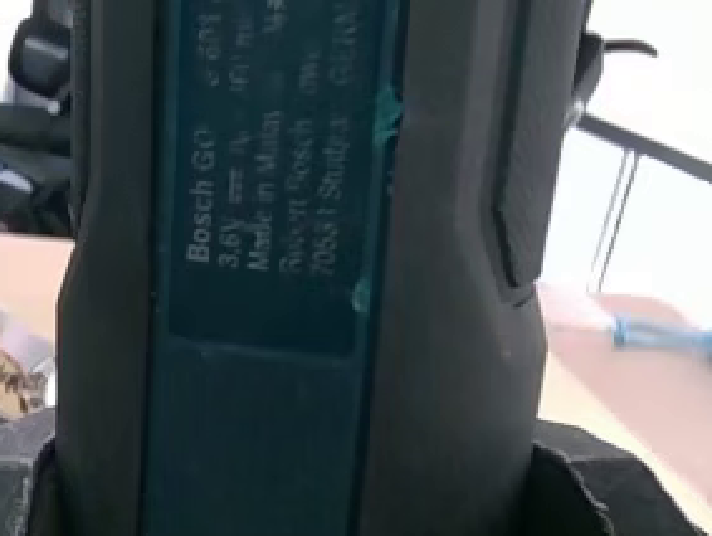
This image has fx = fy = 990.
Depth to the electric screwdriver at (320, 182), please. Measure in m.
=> Around 0.064 meters.
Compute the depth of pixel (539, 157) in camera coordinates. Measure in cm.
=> It's about 6.8 centimeters away.
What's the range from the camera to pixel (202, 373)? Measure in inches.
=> About 2.6 inches from the camera.
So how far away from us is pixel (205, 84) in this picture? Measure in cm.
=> Approximately 6.3 centimeters.
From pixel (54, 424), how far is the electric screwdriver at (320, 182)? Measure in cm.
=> Around 3.8 centimeters, point to point.
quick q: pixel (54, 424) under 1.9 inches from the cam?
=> No.
